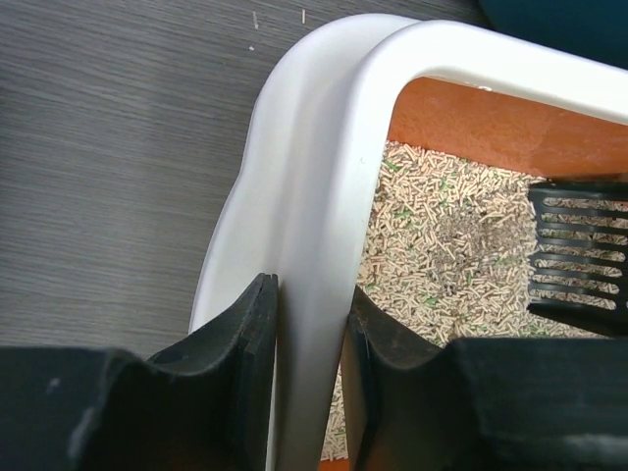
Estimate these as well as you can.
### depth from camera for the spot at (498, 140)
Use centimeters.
Looks like 18.4 centimeters.

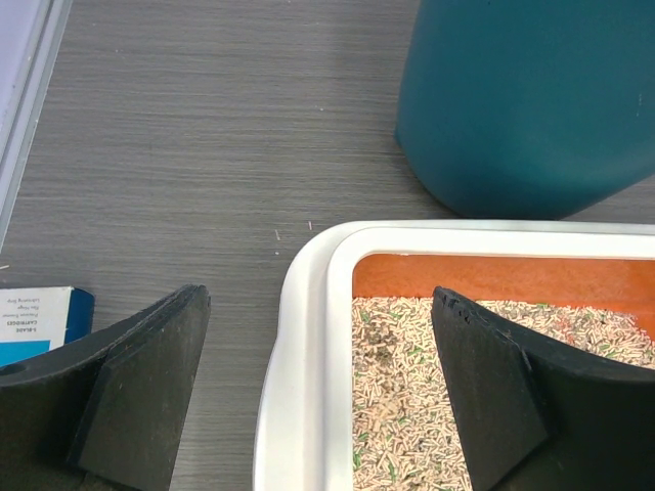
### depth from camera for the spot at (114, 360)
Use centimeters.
Looks like 8.2 centimeters.

